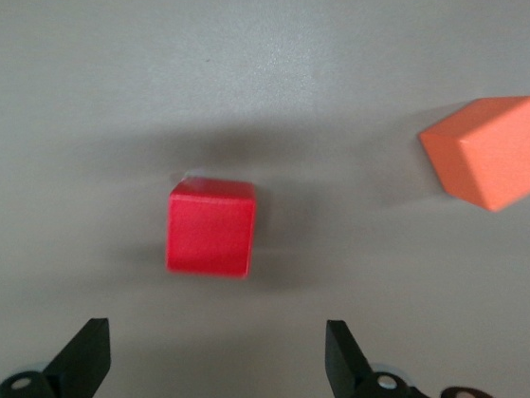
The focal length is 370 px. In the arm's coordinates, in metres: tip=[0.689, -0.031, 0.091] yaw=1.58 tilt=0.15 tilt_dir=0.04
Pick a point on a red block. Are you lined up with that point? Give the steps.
Red block: at (212, 211)
Where the gripper would land: (224, 271)
Error right in the picture ≈ -0.005 m
Error up in the picture ≈ 0.037 m
Picture right, in the arm's axes = (cos(yaw), sin(yaw)) = (cos(1.58), sin(1.58)) = (-0.009, 1.000)
Picture up, in the arm's axes = (-sin(yaw), cos(yaw)) = (-1.000, -0.009)
Move = error right × picture right + error up × picture up = -0.005 × (-0.009, 1.000) + 0.037 × (-1.000, -0.009) = (-0.037, -0.005) m
Target = tip + move = (0.689, -0.031) + (-0.037, -0.005) = (0.652, -0.036) m
Distance to move = √((-0.037)² + (-0.005)²) = 0.037 m
Lined up (within 0.02 m)? 0.037 ≥ 0.02, so no
